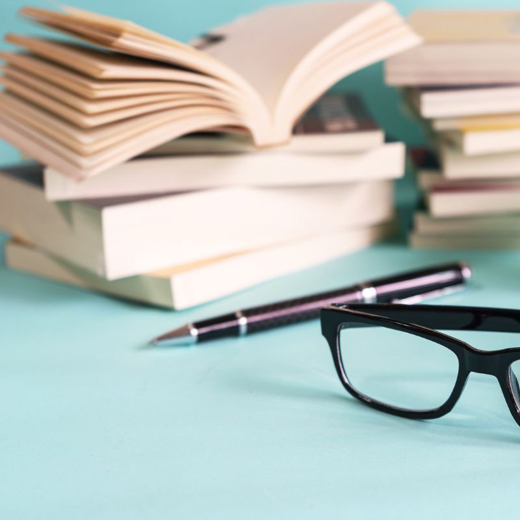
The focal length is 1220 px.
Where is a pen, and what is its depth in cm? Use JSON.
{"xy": [315, 301], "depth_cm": 52.4}
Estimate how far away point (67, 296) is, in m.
0.56
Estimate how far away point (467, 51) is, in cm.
57.1
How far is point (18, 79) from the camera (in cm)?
54.8
